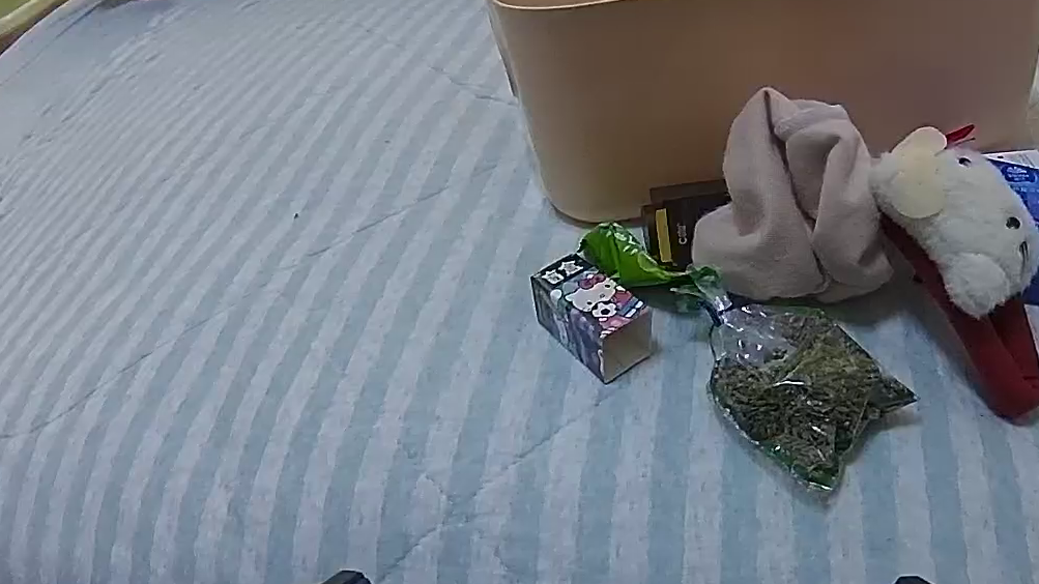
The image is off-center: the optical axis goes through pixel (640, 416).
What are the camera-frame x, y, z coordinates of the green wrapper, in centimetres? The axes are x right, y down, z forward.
(-0.4, -5.5, 31.1)
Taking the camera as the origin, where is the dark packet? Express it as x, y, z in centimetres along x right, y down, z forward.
(2.0, -7.3, 31.1)
